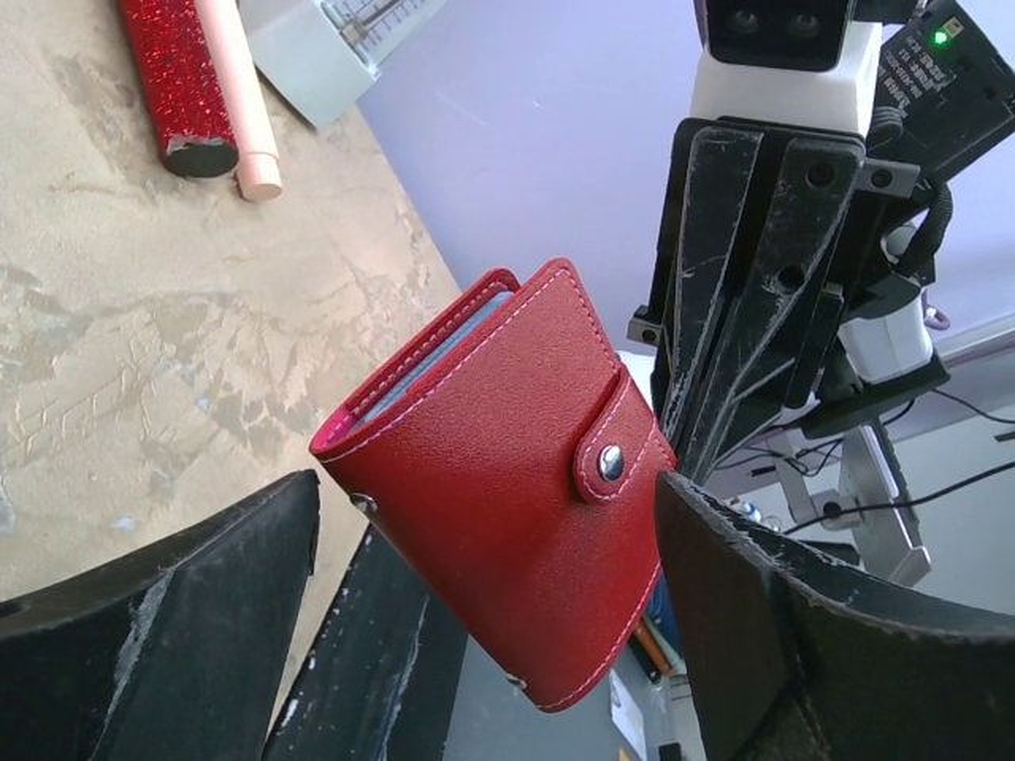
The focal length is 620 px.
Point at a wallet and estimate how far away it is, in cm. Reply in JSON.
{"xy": [501, 451], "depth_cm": 14.7}
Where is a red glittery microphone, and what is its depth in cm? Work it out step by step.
Position in the image: (164, 27)
Edge pixels: (146, 94), (216, 75)
Apparent size = √((216 − 146)² + (94 − 75)²) = 73 px
Actual size ≈ 3.9 cm
Depth = focal length × actual size / apparent size = 620 × 3.9 / 73 = 33.1 cm
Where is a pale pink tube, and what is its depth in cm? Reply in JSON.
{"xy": [259, 178], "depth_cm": 38.5}
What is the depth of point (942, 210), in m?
0.28
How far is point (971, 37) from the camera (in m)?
0.23
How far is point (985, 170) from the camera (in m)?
0.63
